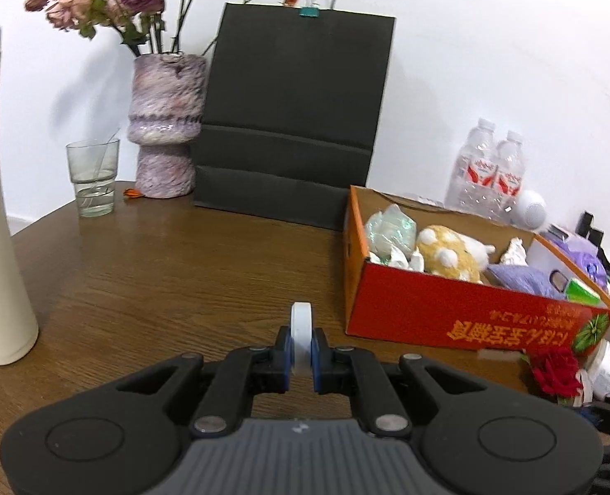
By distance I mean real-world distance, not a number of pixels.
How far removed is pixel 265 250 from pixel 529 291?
0.328m

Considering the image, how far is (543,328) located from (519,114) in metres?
0.453

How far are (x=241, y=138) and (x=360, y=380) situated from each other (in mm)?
407

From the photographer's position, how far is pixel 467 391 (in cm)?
7.0

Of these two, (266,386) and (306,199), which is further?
(306,199)

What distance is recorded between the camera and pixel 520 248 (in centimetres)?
39.6

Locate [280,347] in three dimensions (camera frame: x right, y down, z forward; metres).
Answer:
(-0.009, 0.036, 0.108)

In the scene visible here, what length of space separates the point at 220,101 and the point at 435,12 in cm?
41.4

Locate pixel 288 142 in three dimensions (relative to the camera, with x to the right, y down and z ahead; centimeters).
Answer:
(-2.4, -14.8, 41.7)

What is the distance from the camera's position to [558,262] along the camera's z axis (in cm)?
34.0

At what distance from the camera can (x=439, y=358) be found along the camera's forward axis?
0.230 metres

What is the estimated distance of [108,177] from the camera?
14.69 inches

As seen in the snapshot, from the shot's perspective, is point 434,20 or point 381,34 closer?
point 381,34

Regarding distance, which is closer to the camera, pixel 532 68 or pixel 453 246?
pixel 453 246

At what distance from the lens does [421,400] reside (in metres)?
0.071

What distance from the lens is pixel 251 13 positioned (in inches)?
13.73

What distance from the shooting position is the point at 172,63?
36.8 cm

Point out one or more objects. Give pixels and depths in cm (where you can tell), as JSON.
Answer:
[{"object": "black paper bag", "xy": [295, 117], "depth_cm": 40.2}, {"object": "red cardboard box", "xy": [448, 311], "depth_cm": 22.2}, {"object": "brown wooden table", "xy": [159, 270], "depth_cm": 28.6}, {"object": "lilac cloth", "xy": [522, 276], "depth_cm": 32.0}, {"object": "glass", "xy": [93, 177]}, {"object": "pale green crinkled bag", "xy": [388, 229], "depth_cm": 33.7}]
